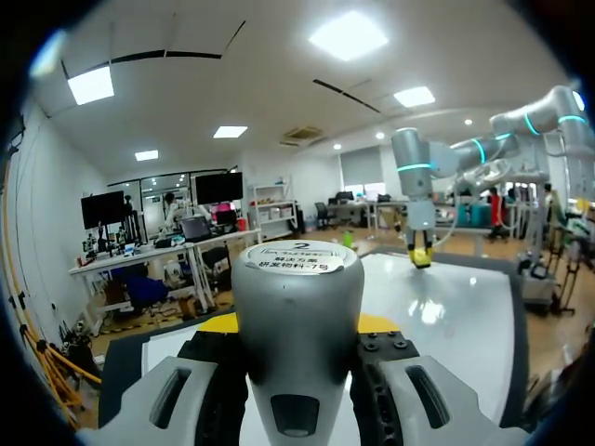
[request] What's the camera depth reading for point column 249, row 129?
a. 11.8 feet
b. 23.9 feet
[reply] a
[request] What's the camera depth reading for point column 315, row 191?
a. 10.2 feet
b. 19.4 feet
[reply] b
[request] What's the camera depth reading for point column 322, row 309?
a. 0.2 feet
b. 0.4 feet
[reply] a
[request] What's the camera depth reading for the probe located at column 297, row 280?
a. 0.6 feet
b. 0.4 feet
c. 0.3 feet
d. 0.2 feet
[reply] d
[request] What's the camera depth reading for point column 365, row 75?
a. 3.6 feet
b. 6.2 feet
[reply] b
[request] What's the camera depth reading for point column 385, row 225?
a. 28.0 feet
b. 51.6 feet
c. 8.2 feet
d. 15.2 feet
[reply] d
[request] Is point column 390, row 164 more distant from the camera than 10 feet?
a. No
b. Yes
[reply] b
